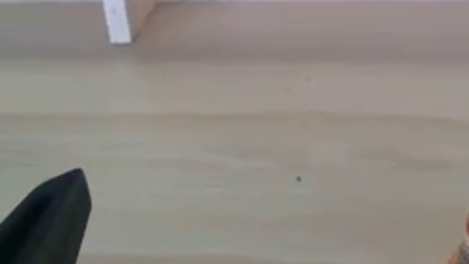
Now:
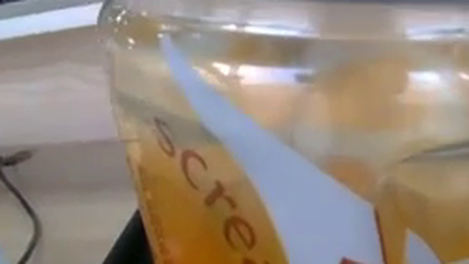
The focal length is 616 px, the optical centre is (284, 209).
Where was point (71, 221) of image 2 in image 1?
out of view
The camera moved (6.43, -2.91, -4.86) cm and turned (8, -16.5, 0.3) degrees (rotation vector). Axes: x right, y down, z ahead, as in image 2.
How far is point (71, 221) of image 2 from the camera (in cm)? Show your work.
Same point in image 1: out of view, so can't triangulate
Depth by eye ≈ 59.1 cm
